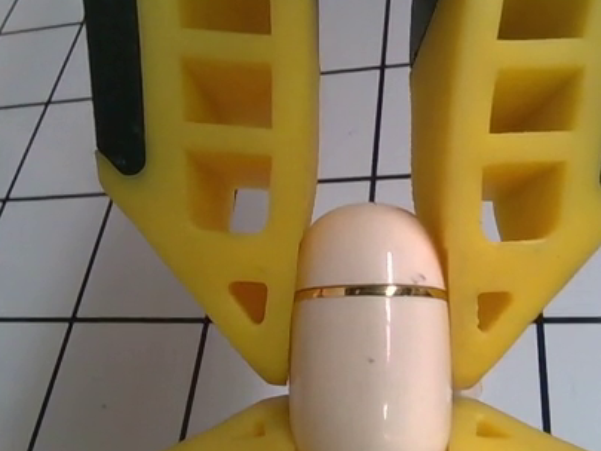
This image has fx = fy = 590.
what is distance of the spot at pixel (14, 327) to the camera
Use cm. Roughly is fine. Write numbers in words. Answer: forty-two centimetres
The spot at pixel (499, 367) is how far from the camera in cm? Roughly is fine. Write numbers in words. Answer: thirty centimetres
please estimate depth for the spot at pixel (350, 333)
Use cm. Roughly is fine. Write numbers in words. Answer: seven centimetres
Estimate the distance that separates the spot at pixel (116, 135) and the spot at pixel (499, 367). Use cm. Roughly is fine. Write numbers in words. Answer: twenty-eight centimetres
